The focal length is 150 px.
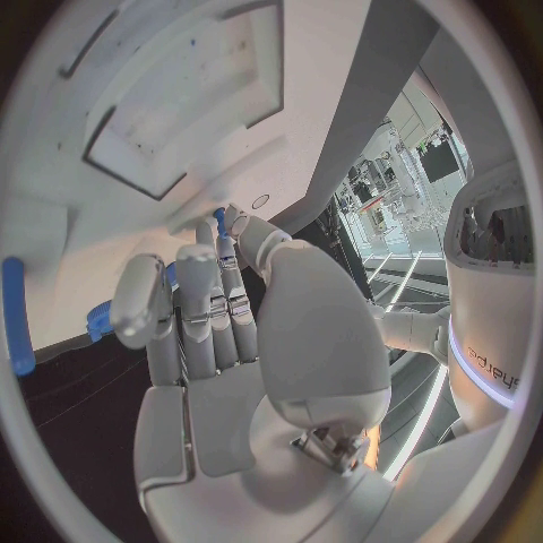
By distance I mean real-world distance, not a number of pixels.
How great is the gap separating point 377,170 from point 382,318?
116.88 inches

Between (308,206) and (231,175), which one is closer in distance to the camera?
(231,175)

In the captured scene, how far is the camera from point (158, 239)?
0.110 metres

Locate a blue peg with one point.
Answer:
(222,223)

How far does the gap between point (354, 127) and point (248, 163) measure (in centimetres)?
13.8

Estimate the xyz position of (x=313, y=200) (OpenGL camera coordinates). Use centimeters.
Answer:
(11.2, 13.2, -33.3)

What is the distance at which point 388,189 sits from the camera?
2.114 meters

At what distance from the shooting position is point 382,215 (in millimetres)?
2642

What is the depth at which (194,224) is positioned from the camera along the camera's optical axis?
0.127m

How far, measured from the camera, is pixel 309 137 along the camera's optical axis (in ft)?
0.366

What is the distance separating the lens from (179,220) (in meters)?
0.108

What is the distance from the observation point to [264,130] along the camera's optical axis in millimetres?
80

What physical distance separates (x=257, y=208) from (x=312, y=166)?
3.24 inches

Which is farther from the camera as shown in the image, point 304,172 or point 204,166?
point 304,172

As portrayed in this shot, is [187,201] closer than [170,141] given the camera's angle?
No

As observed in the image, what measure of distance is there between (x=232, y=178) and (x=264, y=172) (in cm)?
3.3

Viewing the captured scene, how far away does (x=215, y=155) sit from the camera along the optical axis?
0.077m

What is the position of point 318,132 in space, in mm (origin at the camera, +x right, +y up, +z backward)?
(47, 100, -111)
